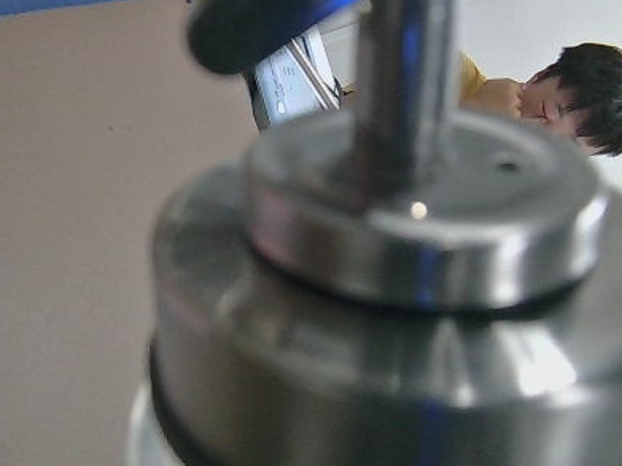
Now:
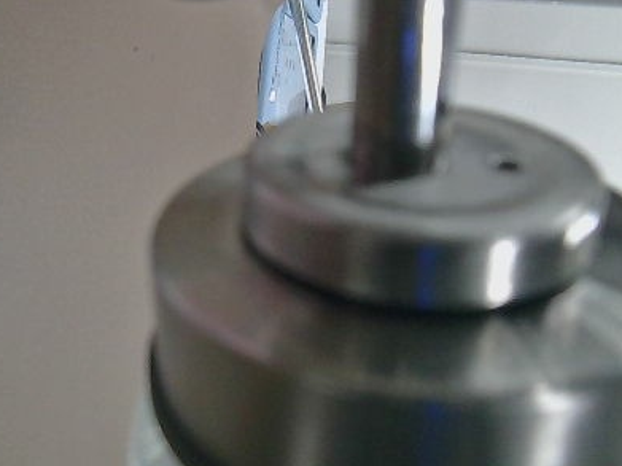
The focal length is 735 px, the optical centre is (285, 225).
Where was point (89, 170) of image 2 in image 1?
[106, 252]
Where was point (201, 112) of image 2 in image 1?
[200, 156]
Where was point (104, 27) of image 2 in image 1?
[71, 122]
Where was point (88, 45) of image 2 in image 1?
[61, 144]
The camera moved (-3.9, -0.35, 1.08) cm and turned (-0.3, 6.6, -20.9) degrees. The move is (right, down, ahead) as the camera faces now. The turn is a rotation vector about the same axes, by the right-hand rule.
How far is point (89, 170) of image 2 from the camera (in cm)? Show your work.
Same point in image 1: (106, 252)
Lens distortion: small
Without the rotation = (106, 252) rotated by (0.3, -6.6, 20.9) degrees = (18, 165)
Shift in x = 18 - 89 = -71 px
Pixels from centre = 18 - 285 = -267 px
Depth = (focal length * move right - pixels from centre * move ahead) / shift = (735 * (-3.9) - (-267) * 1.08) / (-71) = (-2866.5 - (-288.36)) / (-71) = -2578.14 / (-71) = 36.3 cm
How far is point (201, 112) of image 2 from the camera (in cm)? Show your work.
Same point in image 1: (200, 156)
Lens distortion: small
Without the rotation = (200, 156) rotated by (0.3, -6.6, 20.9) degrees = (146, 109)
Shift in x = 146 - 201 = -55 px
Pixels from centre = 146 - 285 = -139 px
Depth = (focal length * move right - pixels from centre * move ahead) / shift = (735 * (-3.9) - (-139) * 1.08) / (-55) = (-2866.5 - (-150.12)) / (-55) = -2716.38 / (-55) = 49.4 cm
